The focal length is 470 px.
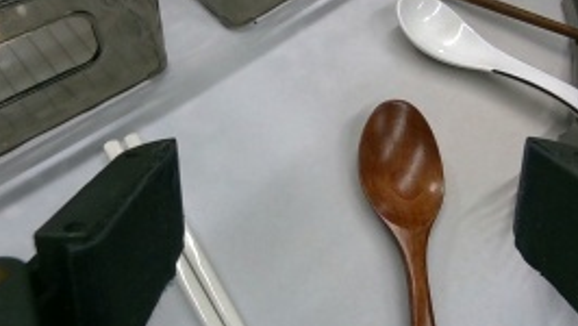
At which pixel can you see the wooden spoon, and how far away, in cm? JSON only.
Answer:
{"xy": [405, 170], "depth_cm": 21.6}

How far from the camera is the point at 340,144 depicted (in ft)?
0.787

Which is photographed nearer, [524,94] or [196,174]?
[196,174]

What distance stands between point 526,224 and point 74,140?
0.201 metres

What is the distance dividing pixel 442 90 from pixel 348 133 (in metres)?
0.066

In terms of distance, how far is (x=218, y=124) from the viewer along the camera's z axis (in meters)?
0.238

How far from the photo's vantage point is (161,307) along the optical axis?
0.195 m

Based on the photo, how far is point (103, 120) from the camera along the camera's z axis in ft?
0.765

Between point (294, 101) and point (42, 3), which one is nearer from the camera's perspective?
point (42, 3)

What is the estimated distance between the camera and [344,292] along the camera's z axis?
20.4 centimetres

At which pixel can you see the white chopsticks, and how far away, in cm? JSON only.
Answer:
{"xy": [216, 305], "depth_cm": 19.7}

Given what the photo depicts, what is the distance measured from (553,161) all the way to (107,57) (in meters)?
0.190

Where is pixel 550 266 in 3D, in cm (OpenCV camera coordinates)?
(5.0, 2.0, 8.8)

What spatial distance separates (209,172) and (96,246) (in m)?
0.159

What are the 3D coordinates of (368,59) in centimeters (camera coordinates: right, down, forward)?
(4.6, -6.0, 26.9)

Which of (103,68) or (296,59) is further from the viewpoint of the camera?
(296,59)

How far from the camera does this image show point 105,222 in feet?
0.230

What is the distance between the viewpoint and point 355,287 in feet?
0.675

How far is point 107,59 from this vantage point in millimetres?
215
